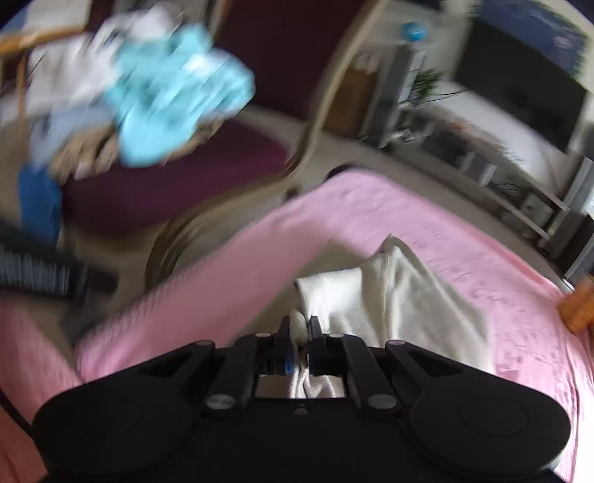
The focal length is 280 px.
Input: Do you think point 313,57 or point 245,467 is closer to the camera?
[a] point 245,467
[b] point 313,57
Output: [a]
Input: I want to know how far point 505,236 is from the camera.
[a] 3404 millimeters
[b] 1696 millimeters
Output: [b]
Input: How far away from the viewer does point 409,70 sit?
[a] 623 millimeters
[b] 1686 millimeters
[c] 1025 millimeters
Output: [b]
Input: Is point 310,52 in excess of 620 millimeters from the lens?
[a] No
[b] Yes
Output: [a]
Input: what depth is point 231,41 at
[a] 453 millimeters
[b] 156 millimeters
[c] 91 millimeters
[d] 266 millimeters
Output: [a]
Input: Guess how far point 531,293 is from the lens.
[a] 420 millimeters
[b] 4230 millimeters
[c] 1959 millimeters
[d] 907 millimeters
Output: [a]
